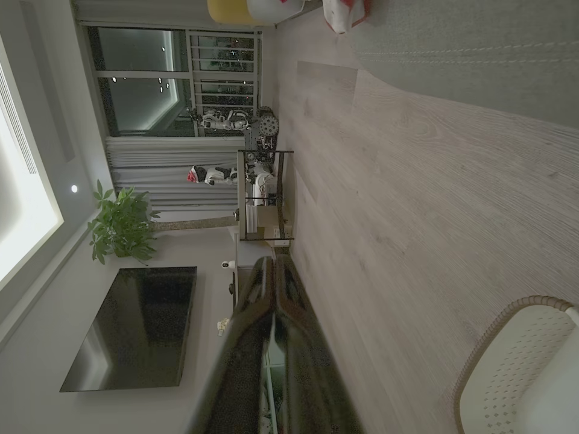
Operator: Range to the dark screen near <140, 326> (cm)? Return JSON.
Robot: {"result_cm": 244}
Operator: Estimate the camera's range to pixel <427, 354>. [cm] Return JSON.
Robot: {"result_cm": 82}
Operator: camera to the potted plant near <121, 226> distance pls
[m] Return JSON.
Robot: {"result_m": 3.67}
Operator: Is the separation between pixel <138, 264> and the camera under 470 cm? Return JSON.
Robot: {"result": true}
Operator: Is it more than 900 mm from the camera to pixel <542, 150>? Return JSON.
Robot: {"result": false}
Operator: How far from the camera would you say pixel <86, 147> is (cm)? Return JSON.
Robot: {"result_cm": 367}
